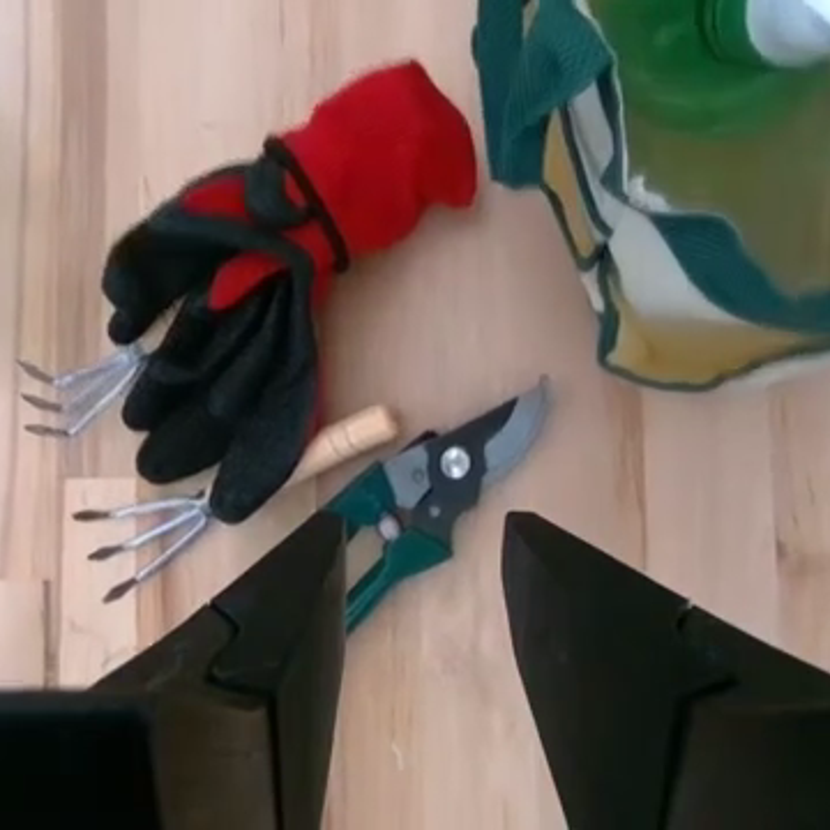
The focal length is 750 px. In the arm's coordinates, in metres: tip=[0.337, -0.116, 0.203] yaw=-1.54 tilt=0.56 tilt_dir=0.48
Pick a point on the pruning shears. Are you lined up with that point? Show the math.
Pruning shears: at (425, 489)
Spot straight below the gripper: (523, 541)
Gap right in the picture: about -0.038 m
Gap up in the picture: about 0.021 m
Picture right, in the arm's axes = (cos(yaw), sin(yaw)) = (cos(-1.54), sin(-1.54)) = (0.031, -1.000)
Picture up, in the arm's axes = (-sin(yaw), cos(yaw)) = (1.000, 0.031)
Move = gap right * picture right + gap up * picture up = -0.038 * (0.031, -1.000) + 0.021 * (1.000, 0.031) = (0.020, 0.039) m
Goal = tip + move = (0.337, -0.116) + (0.020, 0.039) = (0.357, -0.077) m
Distance to move = sqrt(0.020^2 + 0.039^2) = 0.044 m
Lined up (within 0.02 m)? 0.044 >= 0.02, so no
